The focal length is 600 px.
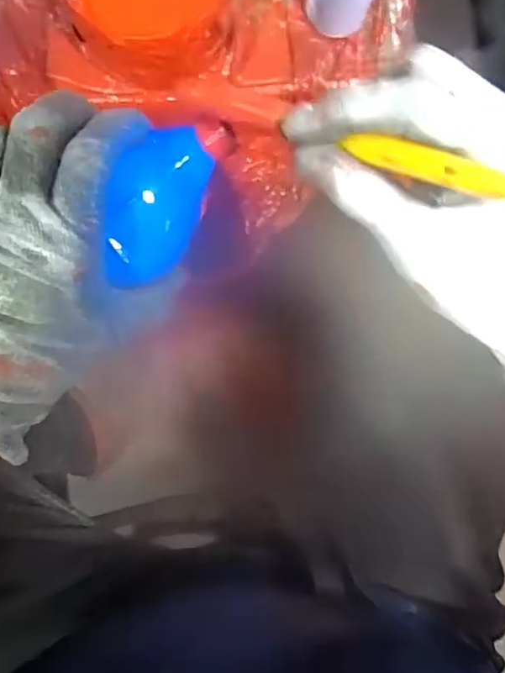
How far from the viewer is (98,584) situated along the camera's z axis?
414mm

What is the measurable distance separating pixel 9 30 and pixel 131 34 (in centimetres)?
15.6

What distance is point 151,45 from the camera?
50.7cm

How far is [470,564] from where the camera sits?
45.7 centimetres

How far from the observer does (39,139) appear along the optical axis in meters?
0.249

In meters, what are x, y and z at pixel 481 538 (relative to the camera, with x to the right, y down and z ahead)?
(0.167, 0.145, 0.467)

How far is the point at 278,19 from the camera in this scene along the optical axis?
59.8 centimetres

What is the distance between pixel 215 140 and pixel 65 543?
12.10 inches

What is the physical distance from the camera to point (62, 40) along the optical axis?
58.4cm

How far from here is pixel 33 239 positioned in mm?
250

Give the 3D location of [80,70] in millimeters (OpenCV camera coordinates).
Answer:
(-179, -276, 592)

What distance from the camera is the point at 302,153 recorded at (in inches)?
8.94

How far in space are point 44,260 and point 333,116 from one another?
0.133m

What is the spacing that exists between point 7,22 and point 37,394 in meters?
0.482

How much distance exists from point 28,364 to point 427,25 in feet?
2.870

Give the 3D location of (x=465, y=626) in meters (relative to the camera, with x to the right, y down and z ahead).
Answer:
(0.154, 0.209, 0.469)

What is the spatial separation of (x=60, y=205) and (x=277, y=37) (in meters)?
0.443

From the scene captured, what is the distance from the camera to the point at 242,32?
1.890ft

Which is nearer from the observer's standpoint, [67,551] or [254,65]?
[67,551]
